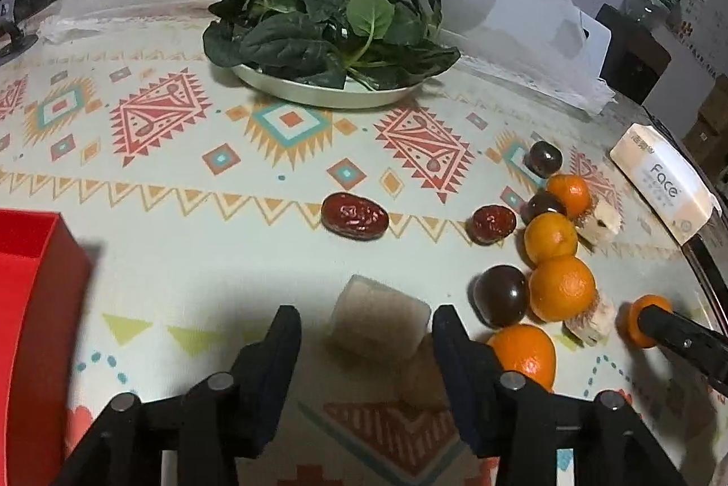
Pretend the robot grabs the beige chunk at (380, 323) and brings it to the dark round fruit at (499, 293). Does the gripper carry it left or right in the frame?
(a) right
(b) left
a

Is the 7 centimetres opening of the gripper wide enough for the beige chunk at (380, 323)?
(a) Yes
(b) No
a

